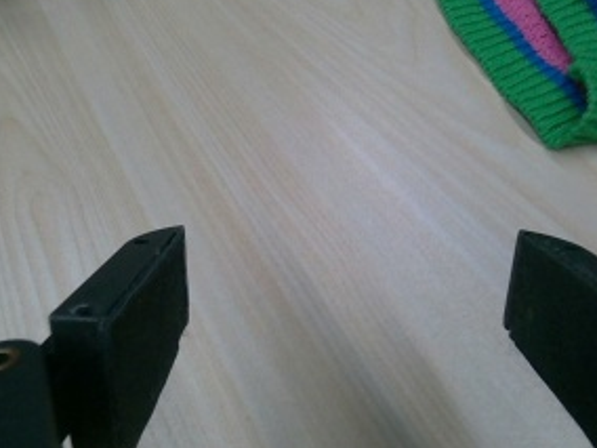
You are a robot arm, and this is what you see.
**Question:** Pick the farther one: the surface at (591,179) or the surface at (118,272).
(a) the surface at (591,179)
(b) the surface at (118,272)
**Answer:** a

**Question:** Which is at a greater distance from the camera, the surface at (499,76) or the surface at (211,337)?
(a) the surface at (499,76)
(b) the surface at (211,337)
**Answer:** a

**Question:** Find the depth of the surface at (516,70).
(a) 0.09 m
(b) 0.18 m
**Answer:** b

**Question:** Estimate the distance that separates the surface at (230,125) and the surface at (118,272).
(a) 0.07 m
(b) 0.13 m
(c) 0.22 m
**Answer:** b

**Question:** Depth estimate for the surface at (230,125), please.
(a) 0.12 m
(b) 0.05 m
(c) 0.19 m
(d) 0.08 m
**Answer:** c

